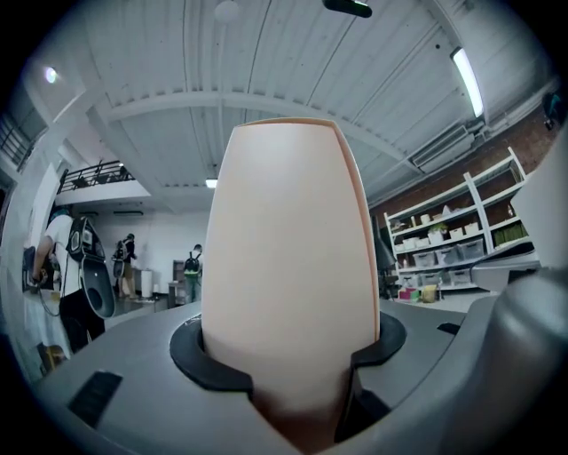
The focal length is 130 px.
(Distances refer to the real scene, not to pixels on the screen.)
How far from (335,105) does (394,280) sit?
264.3cm

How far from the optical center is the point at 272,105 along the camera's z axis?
4.045ft

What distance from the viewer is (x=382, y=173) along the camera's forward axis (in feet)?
9.152

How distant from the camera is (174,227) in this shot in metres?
3.352

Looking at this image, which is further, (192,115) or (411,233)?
(411,233)

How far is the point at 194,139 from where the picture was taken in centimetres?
157.5

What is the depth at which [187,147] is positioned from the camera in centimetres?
168.8

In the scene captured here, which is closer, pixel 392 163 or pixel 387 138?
pixel 387 138

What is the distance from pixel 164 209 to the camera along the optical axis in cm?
333.2

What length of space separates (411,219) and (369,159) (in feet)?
5.313

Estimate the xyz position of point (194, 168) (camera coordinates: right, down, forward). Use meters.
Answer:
(-1.779, -1.114, 2.149)

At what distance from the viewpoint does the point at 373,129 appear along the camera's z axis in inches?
64.81

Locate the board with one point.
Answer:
(289, 267)

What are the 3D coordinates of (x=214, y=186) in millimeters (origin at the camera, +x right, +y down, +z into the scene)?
(-1303, -718, 2153)

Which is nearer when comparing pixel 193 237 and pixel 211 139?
pixel 211 139

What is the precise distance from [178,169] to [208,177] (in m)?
0.607

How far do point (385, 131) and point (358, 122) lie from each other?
0.573 m

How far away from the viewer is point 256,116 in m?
1.462
